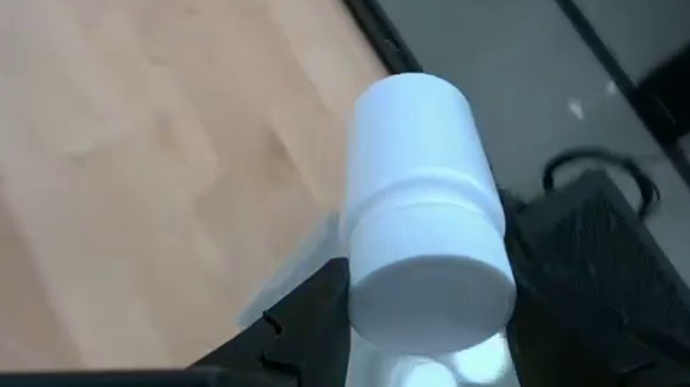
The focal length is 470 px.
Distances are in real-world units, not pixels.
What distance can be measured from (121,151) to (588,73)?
1.483 metres

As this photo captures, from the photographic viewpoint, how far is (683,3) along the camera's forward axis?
1.562m

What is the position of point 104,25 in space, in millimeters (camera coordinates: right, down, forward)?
(-191, -134, 382)

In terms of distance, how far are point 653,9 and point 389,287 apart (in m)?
1.923

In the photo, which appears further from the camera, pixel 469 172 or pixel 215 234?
pixel 215 234

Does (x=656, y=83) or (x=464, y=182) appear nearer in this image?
(x=464, y=182)

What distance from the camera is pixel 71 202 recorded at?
34.1 cm

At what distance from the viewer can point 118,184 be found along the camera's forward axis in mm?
348

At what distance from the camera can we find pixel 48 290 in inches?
12.72

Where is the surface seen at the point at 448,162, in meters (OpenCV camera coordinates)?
(0.024, -0.007, 0.104)

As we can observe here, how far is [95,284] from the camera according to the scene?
327 millimetres

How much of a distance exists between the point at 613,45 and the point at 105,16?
5.181ft

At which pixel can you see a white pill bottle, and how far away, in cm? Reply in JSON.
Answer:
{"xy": [423, 209], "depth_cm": 9.3}

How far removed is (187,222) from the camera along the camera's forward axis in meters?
0.347

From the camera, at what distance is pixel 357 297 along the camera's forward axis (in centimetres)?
9.0

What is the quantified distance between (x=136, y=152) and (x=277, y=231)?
0.120 m

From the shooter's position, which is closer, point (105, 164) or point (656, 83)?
point (105, 164)

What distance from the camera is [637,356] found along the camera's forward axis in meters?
0.058
